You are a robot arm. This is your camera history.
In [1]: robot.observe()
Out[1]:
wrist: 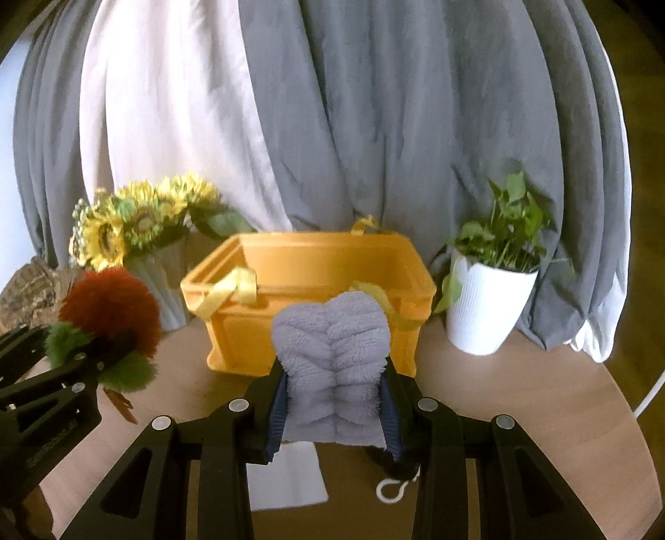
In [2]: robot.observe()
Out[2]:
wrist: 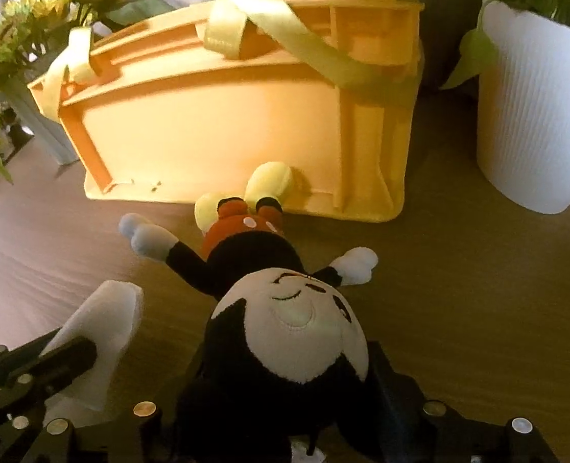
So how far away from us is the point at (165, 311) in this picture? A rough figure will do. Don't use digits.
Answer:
Eighteen centimetres.
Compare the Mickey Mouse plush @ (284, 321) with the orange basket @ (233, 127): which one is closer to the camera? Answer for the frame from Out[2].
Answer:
The Mickey Mouse plush.
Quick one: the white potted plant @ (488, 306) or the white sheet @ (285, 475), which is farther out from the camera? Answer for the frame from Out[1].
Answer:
The white potted plant.
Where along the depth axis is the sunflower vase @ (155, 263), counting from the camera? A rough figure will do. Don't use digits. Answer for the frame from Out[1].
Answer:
Thirty-four centimetres.
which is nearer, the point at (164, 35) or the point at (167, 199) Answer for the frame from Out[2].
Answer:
The point at (164, 35).
